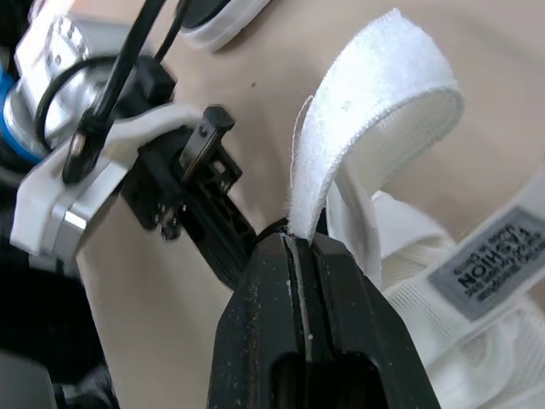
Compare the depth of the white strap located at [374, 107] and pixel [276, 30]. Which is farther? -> Pixel [276, 30].
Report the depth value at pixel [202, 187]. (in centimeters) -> Around 19 cm.
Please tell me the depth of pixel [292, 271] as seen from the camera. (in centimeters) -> Around 7 cm.
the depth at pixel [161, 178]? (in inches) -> Around 7 in.
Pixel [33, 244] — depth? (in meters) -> Around 0.15 m.
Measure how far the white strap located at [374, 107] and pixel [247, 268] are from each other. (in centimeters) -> Around 4 cm.
